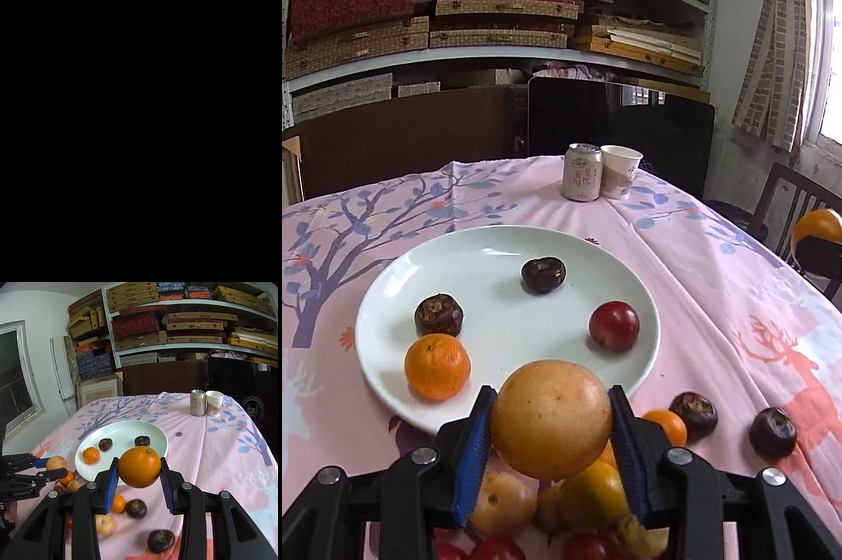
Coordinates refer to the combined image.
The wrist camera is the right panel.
Measured point to point, the drink can at [582, 172] and the pale yellow-orange round fruit at [551, 419] are forty-seven centimetres apart.
From the lens, the white plate at [502, 285] is about thirty-three centimetres away.
In reality, the red plum at [613, 325] is four centimetres wide.
Measured across, the pale yellow-orange round fruit at [551, 419] comes to four centimetres.
Of the mandarin at [438, 367] and the red plum at [613, 325], nearest the camera position is the mandarin.
